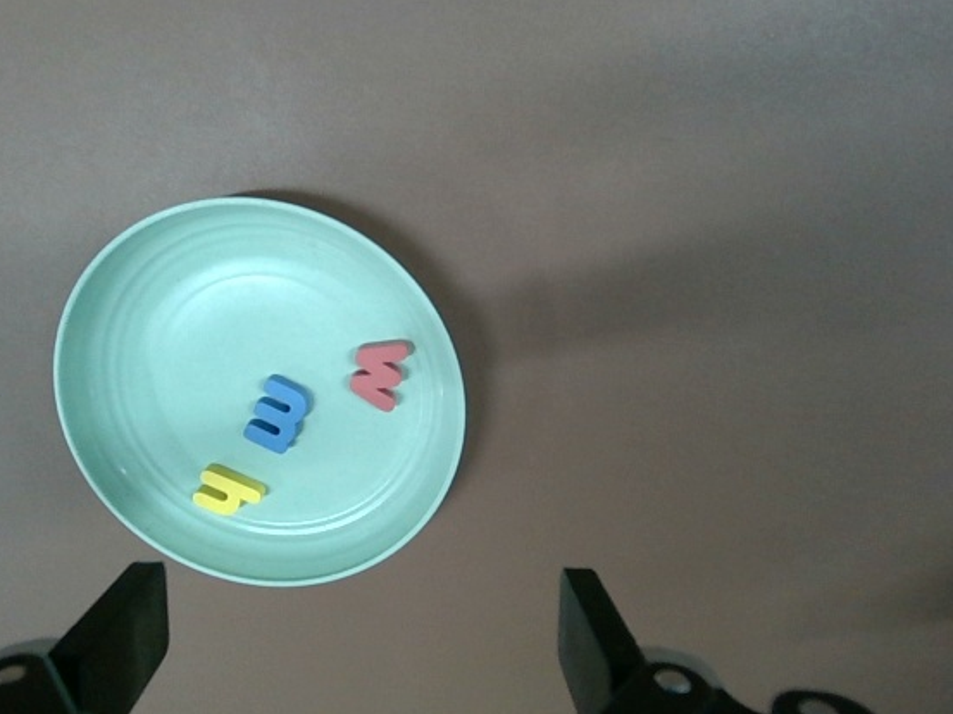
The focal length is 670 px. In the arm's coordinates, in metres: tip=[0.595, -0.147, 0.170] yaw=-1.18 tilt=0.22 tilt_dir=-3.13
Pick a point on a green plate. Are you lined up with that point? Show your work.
Green plate: at (223, 294)
Going straight down, the gripper lands at: (412, 378)
Error right in the picture ≈ -0.091 m
Error up in the picture ≈ 0.041 m
Picture right, in the arm's axes = (cos(yaw), sin(yaw)) = (cos(-1.18), sin(-1.18)) = (0.381, -0.925)
Picture up, in the arm's axes = (-sin(yaw), cos(yaw)) = (0.925, 0.381)
Move = error right × picture right + error up × picture up = -0.091 × (0.381, -0.925) + 0.041 × (0.925, 0.381) = (0.003, 0.100) m
Target = tip + move = (0.595, -0.147) + (0.003, 0.100) = (0.598, -0.047) m
Distance to move = √(0.003² + 0.100²) = 0.100 m
Lined up (within 0.02 m)? 0.100 ≥ 0.02, so no
